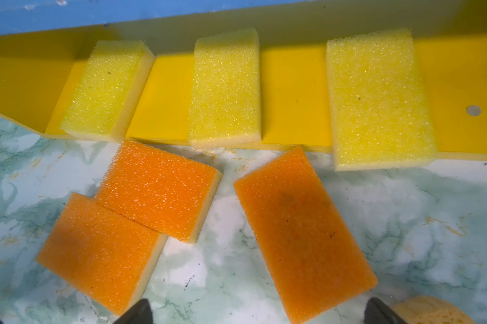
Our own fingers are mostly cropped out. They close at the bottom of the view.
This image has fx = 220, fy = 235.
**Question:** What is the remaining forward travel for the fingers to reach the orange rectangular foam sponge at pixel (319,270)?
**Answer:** 5.9 centimeters

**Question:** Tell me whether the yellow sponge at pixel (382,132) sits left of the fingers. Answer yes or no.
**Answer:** no

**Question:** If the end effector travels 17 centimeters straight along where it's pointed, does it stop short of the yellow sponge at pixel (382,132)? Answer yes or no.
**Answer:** no

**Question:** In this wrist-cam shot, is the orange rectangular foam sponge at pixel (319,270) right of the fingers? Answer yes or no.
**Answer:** yes

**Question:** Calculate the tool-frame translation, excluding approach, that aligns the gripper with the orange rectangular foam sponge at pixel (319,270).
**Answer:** 5.1 centimeters to the right, then 3.7 centimeters down

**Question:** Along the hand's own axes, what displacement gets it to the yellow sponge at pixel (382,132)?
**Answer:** 10.3 centimeters to the right, then 4.6 centimeters up, then 11.0 centimeters forward

